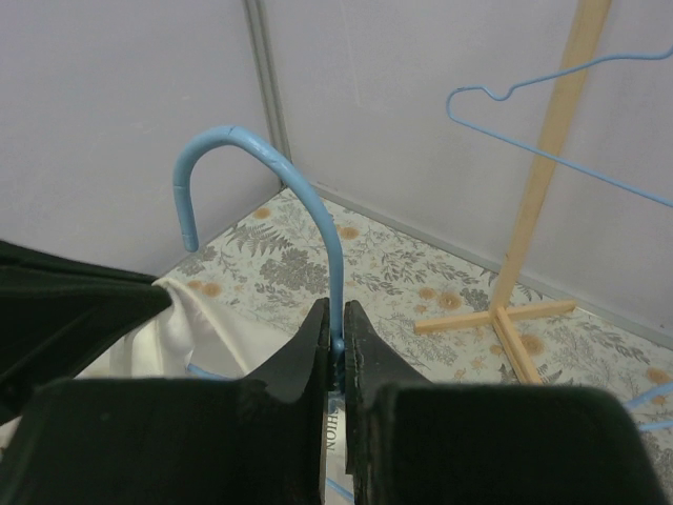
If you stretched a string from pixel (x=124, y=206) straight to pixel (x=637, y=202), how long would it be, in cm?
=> Around 83.6 centimeters
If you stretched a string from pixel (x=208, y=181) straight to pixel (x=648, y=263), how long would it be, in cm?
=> Around 81.2 centimeters
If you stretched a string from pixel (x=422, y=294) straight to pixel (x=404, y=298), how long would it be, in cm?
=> Around 3.4 centimeters
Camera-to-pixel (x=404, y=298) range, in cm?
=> Around 74.0 centimeters
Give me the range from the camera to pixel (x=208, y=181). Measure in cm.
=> Around 88.2 centimeters
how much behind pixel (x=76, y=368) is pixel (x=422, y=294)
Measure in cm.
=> Around 55.8 centimeters
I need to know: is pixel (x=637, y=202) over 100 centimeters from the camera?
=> No
